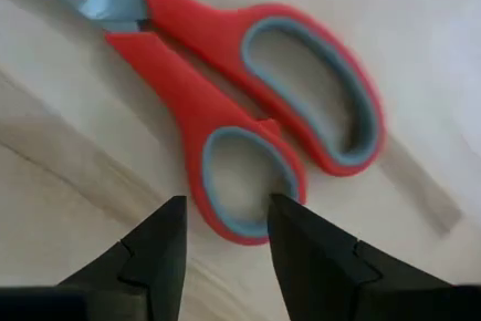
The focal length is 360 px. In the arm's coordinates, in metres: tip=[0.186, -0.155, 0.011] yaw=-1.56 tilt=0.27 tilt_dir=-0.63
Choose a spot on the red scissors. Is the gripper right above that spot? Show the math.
Red scissors: pixel (234, 79)
Spot straight below the gripper: (218, 195)
Error right in the image ≈ 0.006 m
Error up in the image ≈ 0.042 m
Image right, in the arm's axes = (cos(yaw), sin(yaw)) = (cos(-1.56), sin(-1.56)) = (0.011, -1.000)
Image up, in the arm's axes = (-sin(yaw), cos(yaw)) = (1.000, 0.011)
Move = error right × image right + error up × image up = 0.006 × (0.011, -1.000) + 0.042 × (1.000, 0.011) = (0.042, -0.006) m
New position = tip + move = (0.186, -0.155) + (0.042, -0.006) = (0.228, -0.161) m
Length of the move = √(0.042² + (-0.006)²) = 0.042 m
Lined up (within 0.02 m)? 0.042 ≥ 0.02, so no
